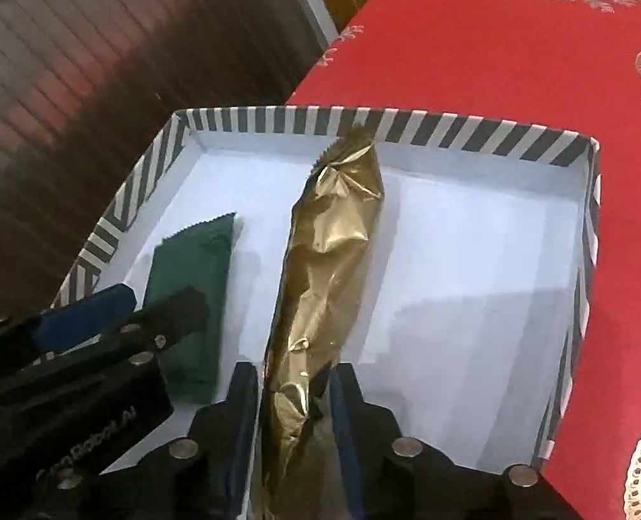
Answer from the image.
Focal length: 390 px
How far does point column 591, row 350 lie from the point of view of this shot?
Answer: Roughly 115 mm
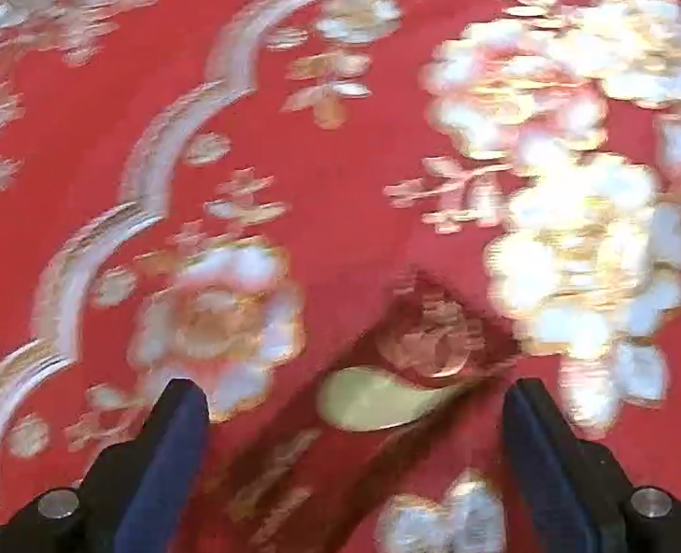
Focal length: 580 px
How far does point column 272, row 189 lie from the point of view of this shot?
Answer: Roughly 164 mm
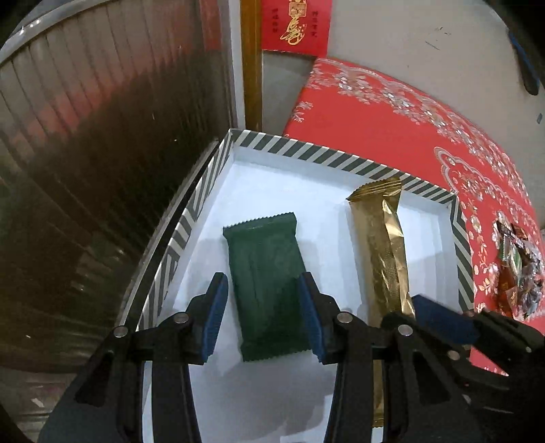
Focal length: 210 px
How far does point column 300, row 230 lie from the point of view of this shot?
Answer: Roughly 156 mm
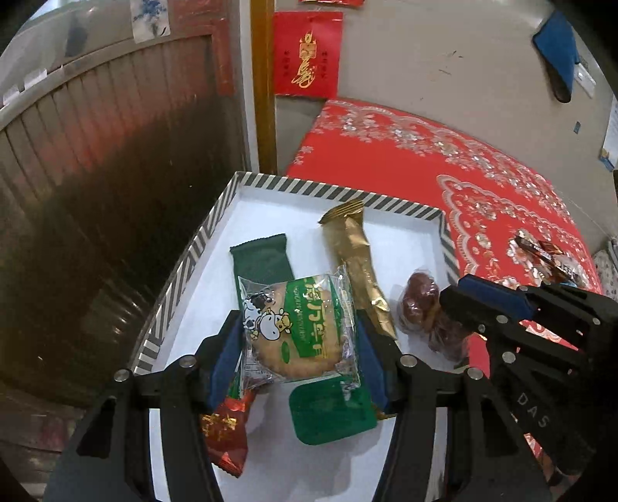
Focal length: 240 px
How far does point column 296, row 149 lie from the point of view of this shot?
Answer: Roughly 713 mm
